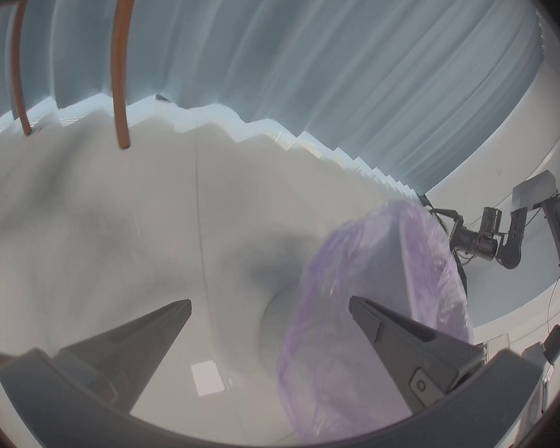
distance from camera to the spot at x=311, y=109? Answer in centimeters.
53 cm
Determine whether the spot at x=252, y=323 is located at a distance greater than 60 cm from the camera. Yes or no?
No
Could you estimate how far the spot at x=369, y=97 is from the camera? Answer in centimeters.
53 cm
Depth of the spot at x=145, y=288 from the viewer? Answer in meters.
0.19 m
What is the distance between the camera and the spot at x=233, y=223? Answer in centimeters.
33 cm
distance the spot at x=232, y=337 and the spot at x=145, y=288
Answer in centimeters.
15 cm
